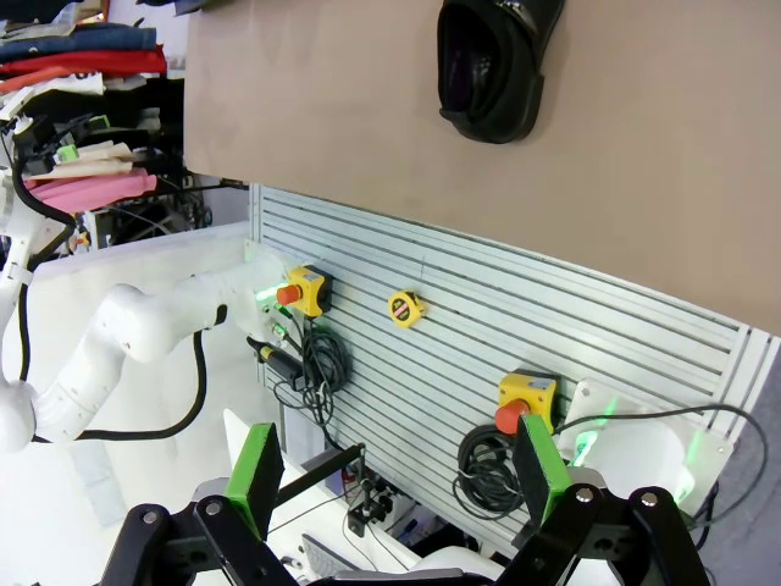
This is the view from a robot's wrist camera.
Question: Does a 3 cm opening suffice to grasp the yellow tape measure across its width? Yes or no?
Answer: No

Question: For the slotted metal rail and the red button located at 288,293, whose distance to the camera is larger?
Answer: The red button

